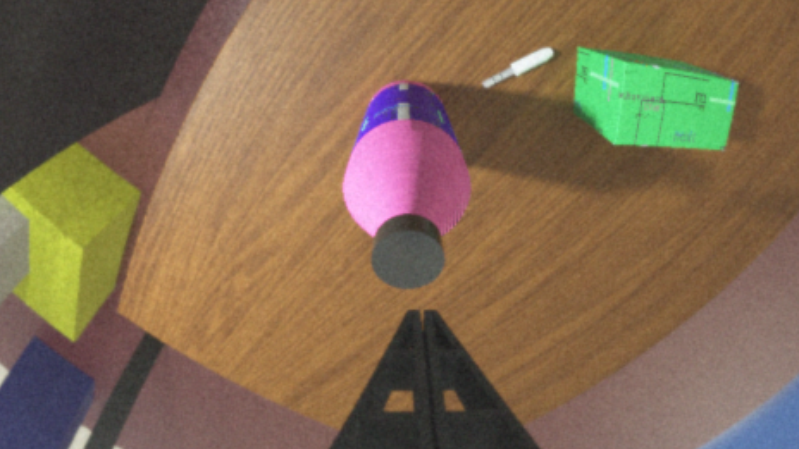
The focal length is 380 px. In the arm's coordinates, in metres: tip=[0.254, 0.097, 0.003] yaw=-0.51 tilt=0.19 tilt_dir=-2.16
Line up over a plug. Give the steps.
Plug: pixel (520, 66)
Where the gripper would land: (419, 276)
Offset right in the image ≈ 0.091 m
Offset up in the image ≈ 0.063 m
Image right, in the arm's axes = (cos(yaw), sin(yaw)) = (cos(-0.51), sin(-0.51)) = (0.873, -0.488)
Image up, in the arm's axes = (-sin(yaw), cos(yaw)) = (0.488, 0.873)
Move = offset right · image right + offset up · image up = 0.091 · (0.873, -0.488) + 0.063 · (0.488, 0.873) = (0.110, 0.011) m
Goal = tip + move = (0.254, 0.097) + (0.110, 0.011) = (0.364, 0.108) m
Length of the move = √(0.110² + 0.011²) = 0.111 m
Already lined up (within 0.02 m)? 0.111 ≥ 0.02, so no
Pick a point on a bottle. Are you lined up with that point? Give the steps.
Bottle: pixel (407, 183)
Where the gripper would land: (419, 276)
Offset right in the image ≈ -0.005 m
Offset up in the image ≈ 0.028 m
Image right, in the arm's axes = (cos(yaw), sin(yaw)) = (cos(-0.51), sin(-0.51)) = (0.873, -0.488)
Image up, in the arm's axes = (-sin(yaw), cos(yaw)) = (0.488, 0.873)
Move = offset right · image right + offset up · image up = -0.005 · (0.873, -0.488) + 0.028 · (0.488, 0.873) = (0.009, 0.027) m
Goal = tip + move = (0.254, 0.097) + (0.009, 0.027) = (0.263, 0.124) m
Length of the move = √(0.009² + 0.027²) = 0.028 m
Lined up (within 0.02 m)? 0.028 ≥ 0.02, so no
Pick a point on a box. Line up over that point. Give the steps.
Box: pixel (653, 100)
Where the gripper would land: (419, 276)
Offset right in the image ≈ 0.177 m
Offset up in the image ≈ 0.062 m
Image right, in the arm's axes = (cos(yaw), sin(yaw)) = (cos(-0.51), sin(-0.51)) = (0.873, -0.488)
Image up, in the arm's axes = (-sin(yaw), cos(yaw)) = (0.488, 0.873)
Move = offset right · image right + offset up · image up = 0.177 · (0.873, -0.488) + 0.062 · (0.488, 0.873) = (0.185, -0.032) m
Goal = tip + move = (0.254, 0.097) + (0.185, -0.032) = (0.439, 0.065) m
Length of the move = √(0.185² + (-0.032)²) = 0.188 m
Already lined up (within 0.02 m)? 0.188 ≥ 0.02, so no
